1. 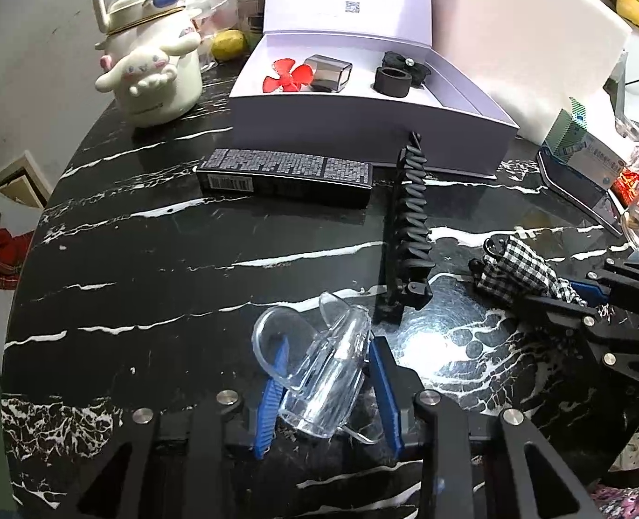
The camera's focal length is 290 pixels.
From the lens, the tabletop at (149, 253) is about 159 millimetres away.
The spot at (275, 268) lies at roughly 157 millimetres from the camera.
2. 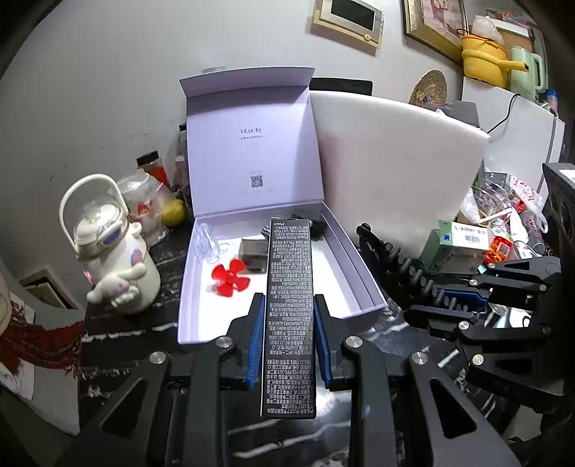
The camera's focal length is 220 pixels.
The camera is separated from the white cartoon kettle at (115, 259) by 203 millimetres.
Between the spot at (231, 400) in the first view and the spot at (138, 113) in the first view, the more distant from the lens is the spot at (138, 113) in the first view.
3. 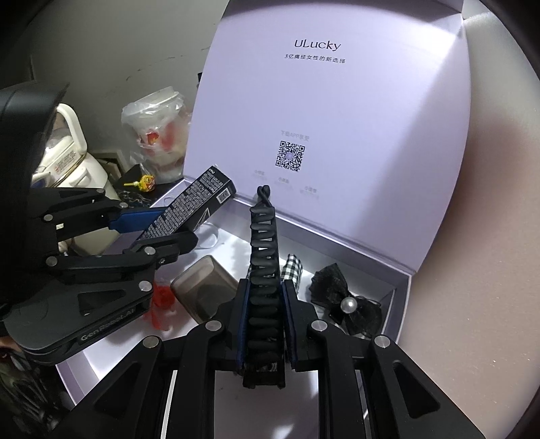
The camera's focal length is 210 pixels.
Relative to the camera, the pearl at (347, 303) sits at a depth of 126 millimetres.
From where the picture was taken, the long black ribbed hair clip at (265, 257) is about 112 millimetres away.
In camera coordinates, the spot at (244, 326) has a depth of 80 millimetres.
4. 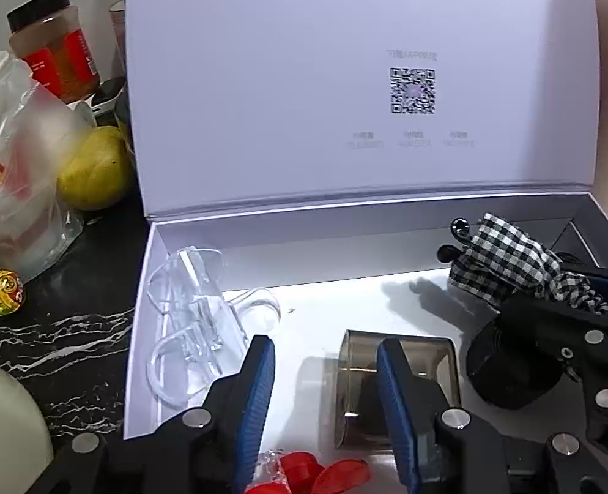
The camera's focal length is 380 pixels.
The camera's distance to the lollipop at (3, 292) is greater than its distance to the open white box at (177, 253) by 24 millimetres.
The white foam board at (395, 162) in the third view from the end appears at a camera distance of 268 millimetres.
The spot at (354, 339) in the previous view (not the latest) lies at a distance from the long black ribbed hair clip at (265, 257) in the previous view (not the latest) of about 62 millimetres.
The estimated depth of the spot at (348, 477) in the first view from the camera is 99 millimetres.
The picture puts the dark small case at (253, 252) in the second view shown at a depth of 312 millimetres.
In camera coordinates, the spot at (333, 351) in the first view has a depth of 102 millimetres.
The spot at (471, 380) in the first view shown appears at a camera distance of 125 millimetres.
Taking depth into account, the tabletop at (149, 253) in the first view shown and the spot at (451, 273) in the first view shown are 188 millimetres apart.
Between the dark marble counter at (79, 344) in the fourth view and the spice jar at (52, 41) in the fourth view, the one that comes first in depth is the dark marble counter.
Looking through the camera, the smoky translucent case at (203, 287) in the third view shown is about 148 millimetres away.
